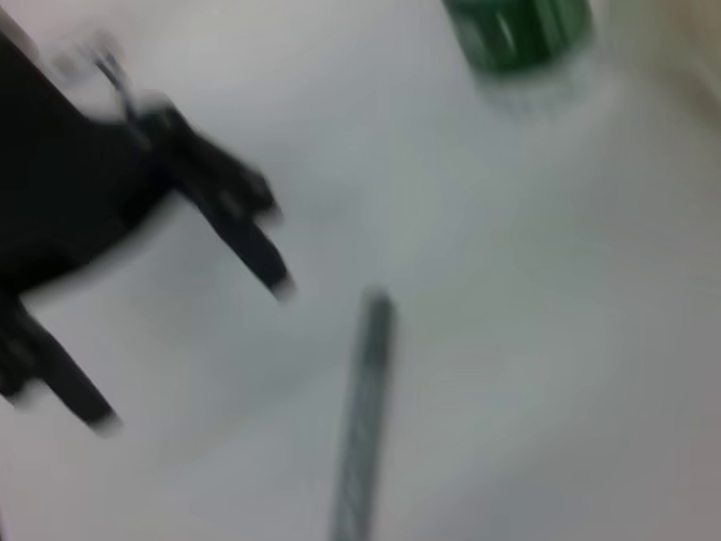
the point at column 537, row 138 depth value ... 427 mm
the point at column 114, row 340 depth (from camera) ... 457 mm
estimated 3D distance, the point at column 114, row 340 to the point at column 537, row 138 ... 219 mm
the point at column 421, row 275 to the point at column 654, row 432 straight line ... 123 mm
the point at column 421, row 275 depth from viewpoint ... 408 mm
